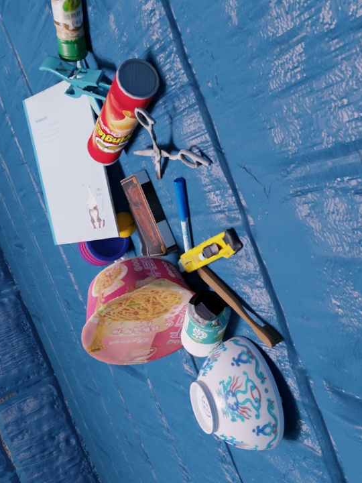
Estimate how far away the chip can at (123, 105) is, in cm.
79.1
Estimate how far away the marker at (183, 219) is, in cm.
79.0
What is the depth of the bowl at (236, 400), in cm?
77.0
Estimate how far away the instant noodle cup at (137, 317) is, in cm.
86.3
